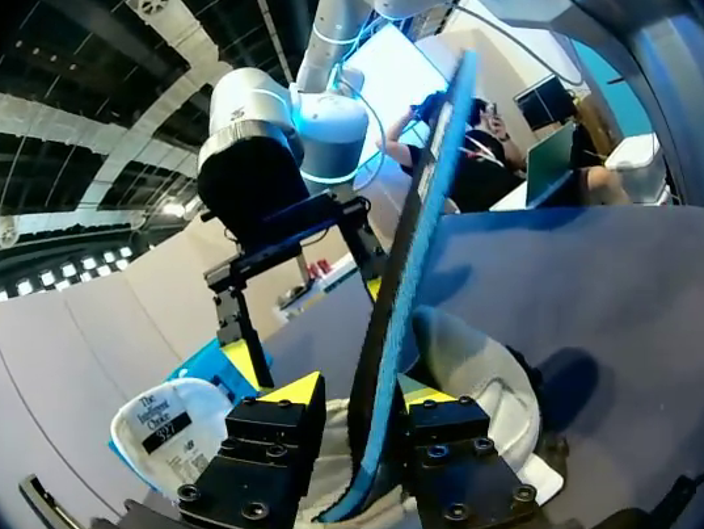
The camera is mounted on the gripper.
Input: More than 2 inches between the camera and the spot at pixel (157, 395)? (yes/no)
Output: Yes
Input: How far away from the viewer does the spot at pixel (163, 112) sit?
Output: 143.5 inches
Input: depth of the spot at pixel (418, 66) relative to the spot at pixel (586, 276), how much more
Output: 45.2 inches
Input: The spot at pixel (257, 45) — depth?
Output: 150.0 inches
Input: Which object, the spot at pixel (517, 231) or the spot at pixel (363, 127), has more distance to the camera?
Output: The spot at pixel (517, 231)
